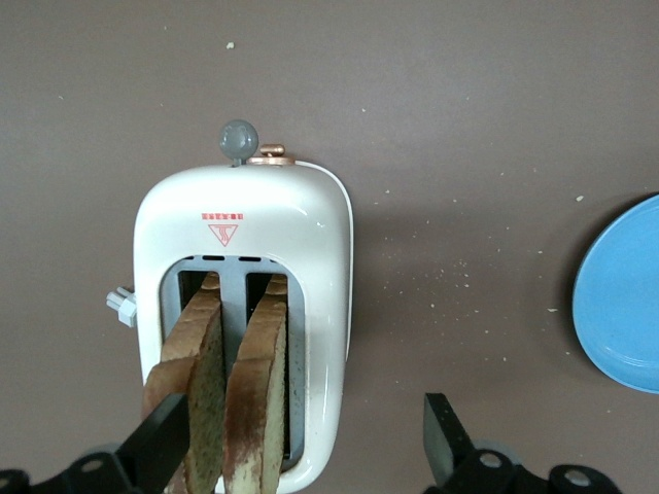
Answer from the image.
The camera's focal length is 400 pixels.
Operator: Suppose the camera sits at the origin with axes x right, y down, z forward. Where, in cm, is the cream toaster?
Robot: (-5.0, 1.0, 23.6)
